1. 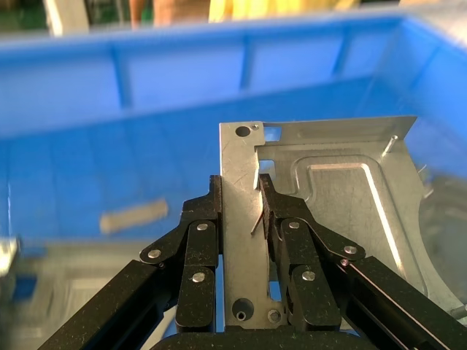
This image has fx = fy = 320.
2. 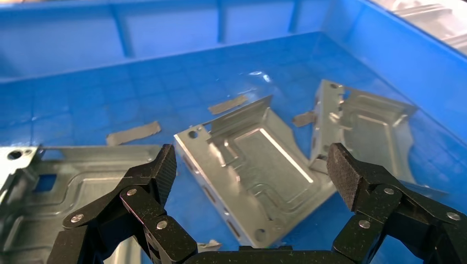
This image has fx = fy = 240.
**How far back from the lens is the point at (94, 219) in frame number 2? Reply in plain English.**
Seen from the camera, the point at (94, 219) in frame number 2 lies at a depth of 92 millimeters.

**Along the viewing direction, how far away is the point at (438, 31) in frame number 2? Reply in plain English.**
The camera sees the point at (438, 31) in frame number 2 at a depth of 482 millimeters.

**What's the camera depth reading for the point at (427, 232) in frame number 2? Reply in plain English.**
Measured from the camera, the point at (427, 232) in frame number 2 is 95 millimeters away.

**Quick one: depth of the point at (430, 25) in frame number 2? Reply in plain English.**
From the lens, the point at (430, 25) in frame number 2 is about 495 millimeters away.

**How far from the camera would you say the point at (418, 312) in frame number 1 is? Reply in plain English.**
Along the camera's viewing axis, the point at (418, 312) in frame number 1 is 84 millimeters out.

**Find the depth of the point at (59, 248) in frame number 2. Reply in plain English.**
In camera coordinates, the point at (59, 248) in frame number 2 has a depth of 78 millimeters.

